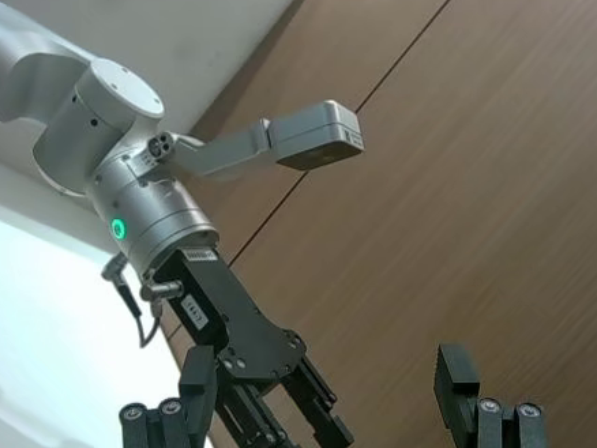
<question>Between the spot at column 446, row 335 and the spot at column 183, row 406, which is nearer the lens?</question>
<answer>The spot at column 183, row 406</answer>
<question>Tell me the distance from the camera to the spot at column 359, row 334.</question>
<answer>About 57.9 centimeters</answer>
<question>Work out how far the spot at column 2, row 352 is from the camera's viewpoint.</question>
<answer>About 50.7 centimeters</answer>
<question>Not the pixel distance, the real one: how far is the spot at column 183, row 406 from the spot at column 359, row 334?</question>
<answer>About 45.1 centimeters</answer>
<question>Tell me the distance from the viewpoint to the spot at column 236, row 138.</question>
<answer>About 31.1 centimeters</answer>
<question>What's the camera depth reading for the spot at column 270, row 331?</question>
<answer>About 32.9 centimeters</answer>
